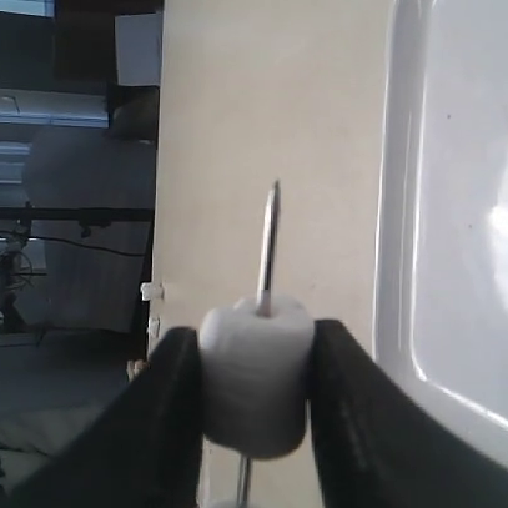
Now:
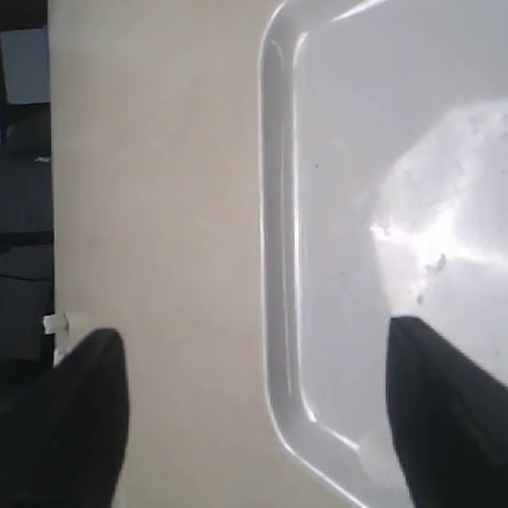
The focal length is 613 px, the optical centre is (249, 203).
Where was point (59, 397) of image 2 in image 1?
on the gripper
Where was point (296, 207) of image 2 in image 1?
[420, 161]
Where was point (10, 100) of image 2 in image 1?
[120, 82]
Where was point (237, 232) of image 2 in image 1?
[350, 192]
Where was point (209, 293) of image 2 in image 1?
[314, 256]
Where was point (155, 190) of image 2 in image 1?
[263, 156]
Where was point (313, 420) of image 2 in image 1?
[425, 379]
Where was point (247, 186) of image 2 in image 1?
[365, 144]
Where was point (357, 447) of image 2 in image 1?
[475, 406]
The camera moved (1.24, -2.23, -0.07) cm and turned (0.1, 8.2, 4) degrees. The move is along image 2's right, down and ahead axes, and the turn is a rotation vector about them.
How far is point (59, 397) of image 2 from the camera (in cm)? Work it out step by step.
Match in image 1: it moves with the camera, so can't triangulate
Depth ≈ 9.0 cm
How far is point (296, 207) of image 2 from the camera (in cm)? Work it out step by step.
Match in image 1: (420, 161)
Lens distortion: small
Corrected for the turn = (420, 161) rotated by (-0.1, -8.2, -4) degrees = (325, 155)
Parallax in y = 155 - 207 = -52 px
Pixels from centre = 155 - 203 = -48 px
Depth = (focal length · move down - pixels from centre · move ahead) / parallax = (613 · (-2.23) - (-48) · (-0.07)) / (-52) = (-1366.99 - 3.36) / (-52) = -1370.35 / (-52) = 26.4 cm
